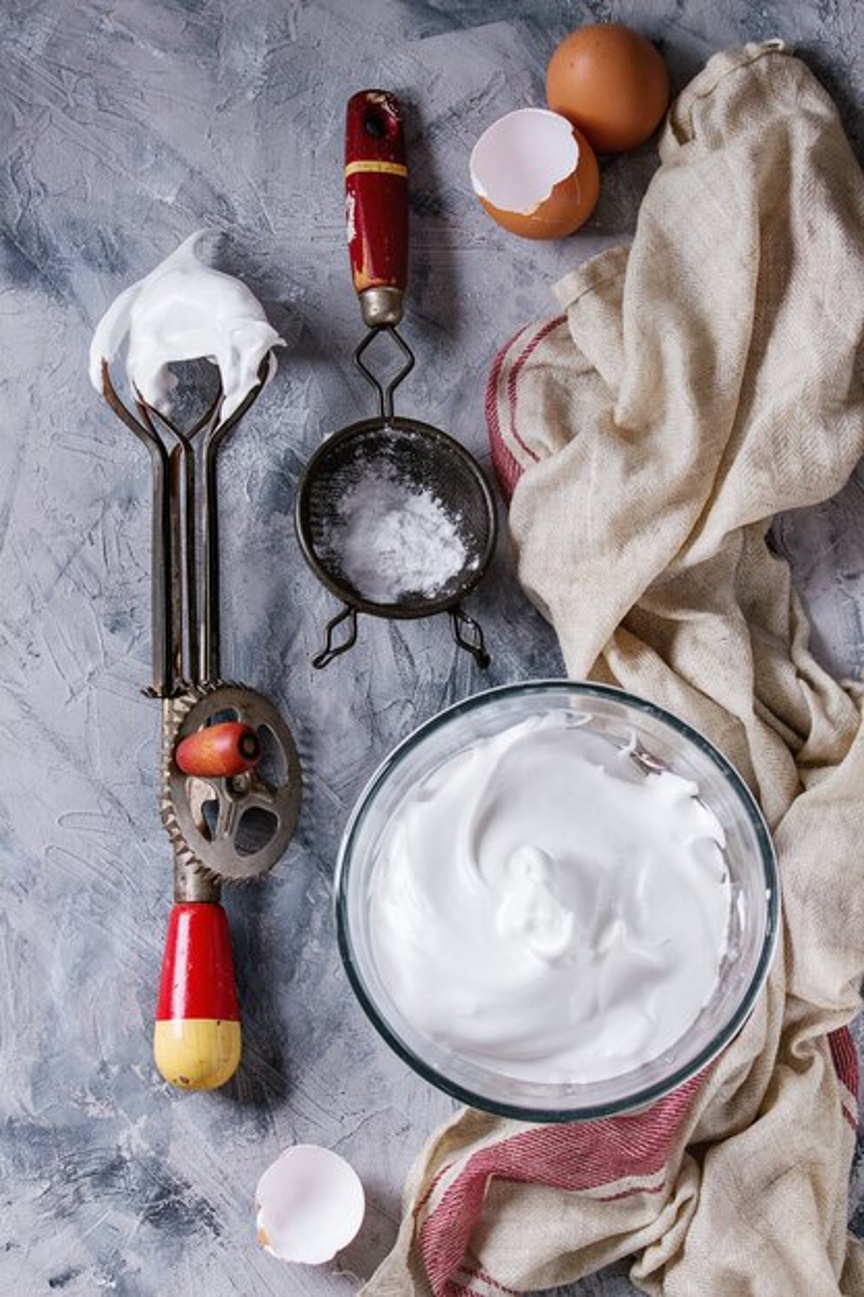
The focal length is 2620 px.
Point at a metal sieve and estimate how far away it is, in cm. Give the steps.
Position in the image: (388, 431)
Opposite edges: (367, 92), (400, 618)
Span in pixels = √((400 − 367)² + (618 − 92)²) = 527 px
Real span ≈ 20.0 cm
Distance = focal length × real span / span in pixels = 2620 × 20.0 / 527 = 99.4 cm
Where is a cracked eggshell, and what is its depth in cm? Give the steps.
Position in the image: (535, 175)
Opposite edges: (494, 123), (579, 226)
Span in pixels = √((579 − 494)² + (226 − 123)²) = 134 px
Real span ≈ 5.1 cm
Distance = focal length × real span / span in pixels = 2620 × 5.1 / 134 = 99.7 cm
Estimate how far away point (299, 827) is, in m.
1.009
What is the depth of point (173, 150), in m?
1.019
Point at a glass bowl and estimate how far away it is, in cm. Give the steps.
Position in the image: (659, 751)
Opposite edges: (353, 813), (763, 974)
Span in pixels = √((763 − 353)² + (974 − 813)²) = 440 px
Real span ≈ 15.9 cm
Distance = focal length × real span / span in pixels = 2620 × 15.9 / 440 = 94.7 cm
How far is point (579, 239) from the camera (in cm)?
101.9
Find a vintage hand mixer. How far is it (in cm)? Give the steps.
Position in the image: (202, 744)
Opposite edges: (214, 1086), (220, 390)
Span in pixels = √((220 − 214)² + (1086 − 390)²) = 696 px
Real span ≈ 26.0 cm
Distance = focal length × real span / span in pixels = 2620 × 26.0 / 696 = 97.9 cm
